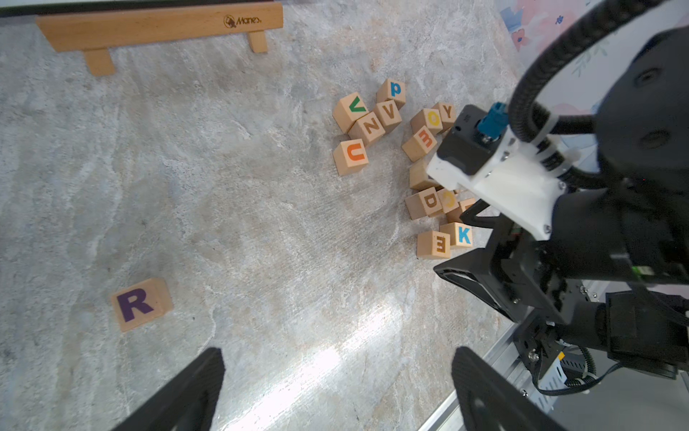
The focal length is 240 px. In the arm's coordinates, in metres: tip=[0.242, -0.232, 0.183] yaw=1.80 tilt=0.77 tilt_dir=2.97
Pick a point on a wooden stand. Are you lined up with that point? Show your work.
Wooden stand: pixel (92, 32)
Going straight down, the gripper lands at: (281, 308)
Offset right in the image: about -0.164 m
Offset up in the image: about 0.206 m
Image right, in the arm's axes = (cos(yaw), sin(yaw)) = (cos(1.80), sin(1.80)) = (-0.227, 0.974)
Image up, in the arm's axes = (-sin(yaw), cos(yaw)) = (-0.974, -0.227)
Move = offset right * image right + offset up * image up = -0.164 * (-0.227, 0.974) + 0.206 * (-0.974, -0.227) = (-0.163, -0.206) m
New position = tip + move = (0.242, -0.232) + (-0.163, -0.206) = (0.079, -0.438) m
Length of the move = sqrt((-0.163)^2 + (-0.206)^2) = 0.263 m
Lined up (within 0.02 m)? 0.263 >= 0.02, so no
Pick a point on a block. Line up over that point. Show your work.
Block: pixel (142, 302)
Going straight down, the gripper lands at: (281, 308)
Offset right in the image: about -0.112 m
Offset up in the image: about 0.012 m
Image right, in the arm's axes = (cos(yaw), sin(yaw)) = (cos(1.80), sin(1.80)) = (-0.227, 0.974)
Image up, in the arm's axes = (-sin(yaw), cos(yaw)) = (-0.974, -0.227)
Move = offset right * image right + offset up * image up = -0.112 * (-0.227, 0.974) + 0.012 * (-0.974, -0.227) = (0.014, -0.112) m
New position = tip + move = (0.242, -0.232) + (0.014, -0.112) = (0.256, -0.344) m
Length of the move = sqrt(0.014^2 + (-0.112)^2) = 0.113 m
Already lined up (within 0.02 m)? 0.113 >= 0.02, so no
